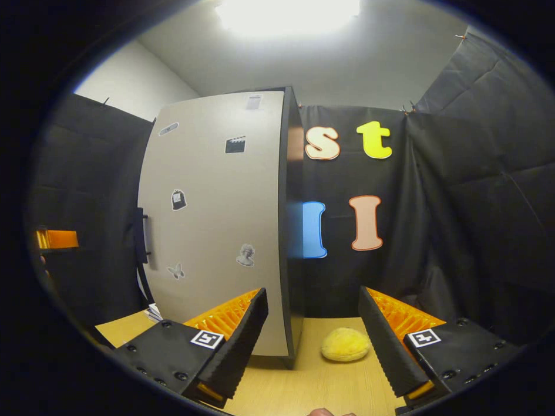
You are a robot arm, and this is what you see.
range to the spot at [379, 251] (cm): 85.1
distance from the spot at [197, 183] to the spot at [379, 251] (cm): 89.4
shallower of the spot at [323, 316] and the spot at [412, 325]: spot at [412, 325]
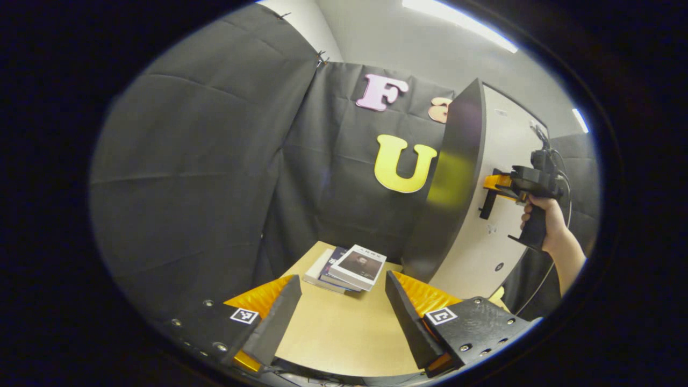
range to the spot at [256, 124] (cm): 83.9
distance from the door near [457, 177] to the spot at [293, 166] (cm): 100.5
shallower of the spot at [282, 145] and the spot at [323, 313]: spot at [323, 313]
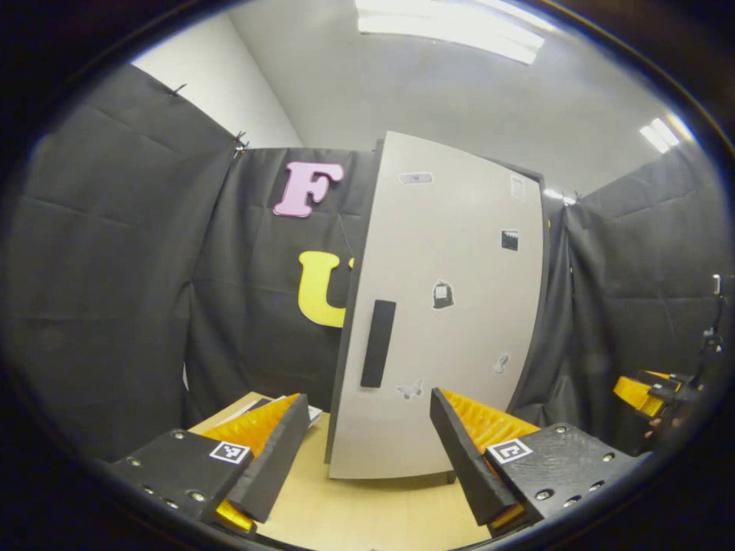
range to the spot at [442, 342] (cm): 48.4
distance from the spot at [285, 180] to the spot at [223, 303] (cm): 86.9
shallower of the spot at [223, 303] and the spot at [285, 180]: spot at [223, 303]
